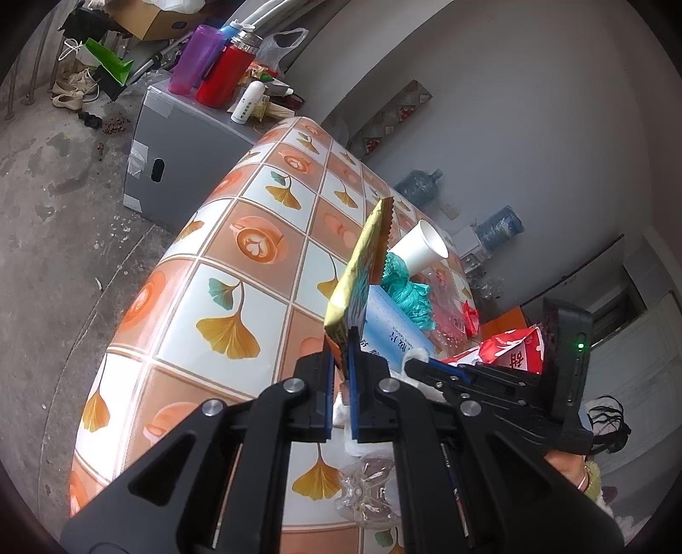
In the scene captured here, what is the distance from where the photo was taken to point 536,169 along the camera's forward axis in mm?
1570

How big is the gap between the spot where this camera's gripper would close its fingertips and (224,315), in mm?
110

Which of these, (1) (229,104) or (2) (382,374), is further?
(1) (229,104)

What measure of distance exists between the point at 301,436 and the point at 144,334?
153mm

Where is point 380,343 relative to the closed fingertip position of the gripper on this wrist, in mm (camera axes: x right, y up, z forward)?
(39, -37, 125)

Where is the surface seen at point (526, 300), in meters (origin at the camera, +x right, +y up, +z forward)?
(2.282, -0.352, 2.652)

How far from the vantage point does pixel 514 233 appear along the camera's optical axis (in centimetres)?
180.0

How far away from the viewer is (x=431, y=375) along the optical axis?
205 millimetres

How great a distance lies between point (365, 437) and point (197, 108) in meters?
0.621

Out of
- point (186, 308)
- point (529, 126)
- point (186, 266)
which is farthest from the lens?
point (529, 126)

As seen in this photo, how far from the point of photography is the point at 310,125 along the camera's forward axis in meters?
0.537

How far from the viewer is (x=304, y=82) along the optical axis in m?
0.907

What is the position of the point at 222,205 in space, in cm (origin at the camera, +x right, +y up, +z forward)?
(-13.3, 7.4, 26.2)

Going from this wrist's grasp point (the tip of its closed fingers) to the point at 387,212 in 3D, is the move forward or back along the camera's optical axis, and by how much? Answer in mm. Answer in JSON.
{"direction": "forward", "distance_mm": 31}

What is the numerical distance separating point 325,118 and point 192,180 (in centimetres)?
74.2

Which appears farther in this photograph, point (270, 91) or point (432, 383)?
point (270, 91)

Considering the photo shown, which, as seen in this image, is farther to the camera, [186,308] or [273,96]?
[273,96]

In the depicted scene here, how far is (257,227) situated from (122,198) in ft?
2.318

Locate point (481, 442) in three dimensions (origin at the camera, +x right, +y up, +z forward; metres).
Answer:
(0.038, -0.046, 0.053)

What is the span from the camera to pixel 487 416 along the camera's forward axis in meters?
0.061

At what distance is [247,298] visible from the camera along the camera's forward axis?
0.214 m

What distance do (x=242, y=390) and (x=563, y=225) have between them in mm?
2883

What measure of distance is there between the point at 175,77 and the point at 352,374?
2.133 ft

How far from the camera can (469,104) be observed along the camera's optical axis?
1344 millimetres

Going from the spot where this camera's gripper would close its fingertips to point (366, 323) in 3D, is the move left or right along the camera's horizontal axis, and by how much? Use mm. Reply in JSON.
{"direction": "right", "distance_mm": 24}

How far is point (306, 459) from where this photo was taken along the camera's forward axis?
0.544ft

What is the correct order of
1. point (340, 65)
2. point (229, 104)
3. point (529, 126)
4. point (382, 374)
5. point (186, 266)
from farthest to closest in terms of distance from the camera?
point (529, 126)
point (340, 65)
point (229, 104)
point (186, 266)
point (382, 374)
